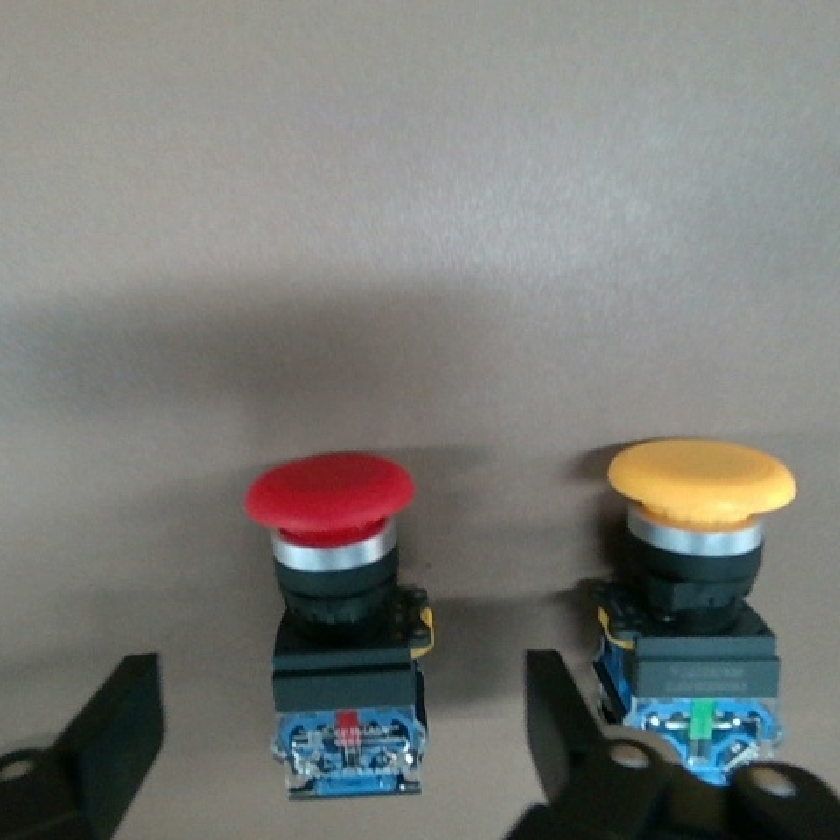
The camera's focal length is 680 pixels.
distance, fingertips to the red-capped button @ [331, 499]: 4.6cm
